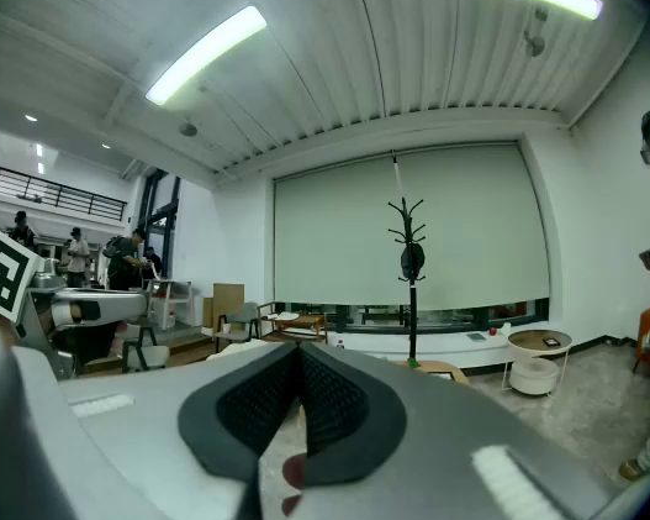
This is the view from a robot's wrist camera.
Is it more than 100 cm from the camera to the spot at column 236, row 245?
yes

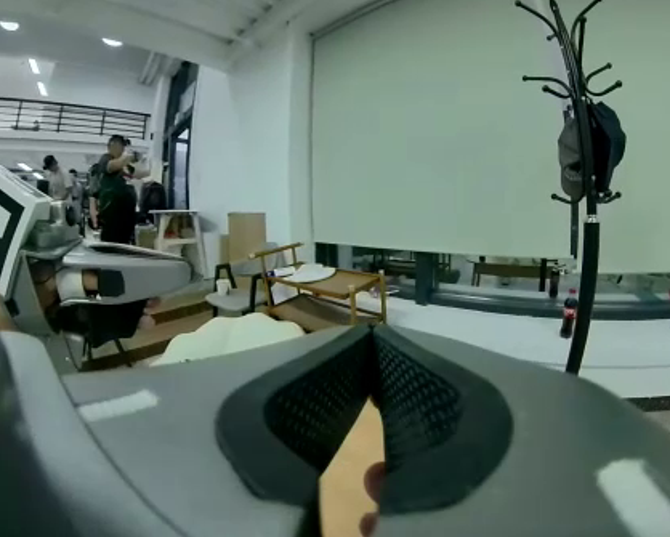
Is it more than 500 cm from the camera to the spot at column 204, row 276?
no

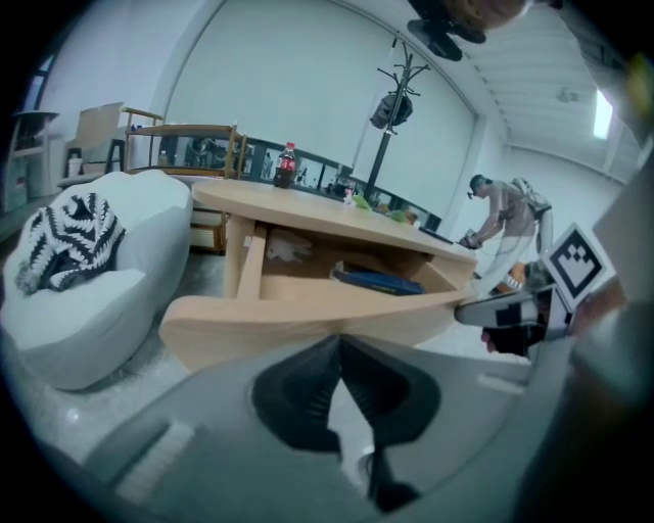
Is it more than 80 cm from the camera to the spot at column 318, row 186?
yes

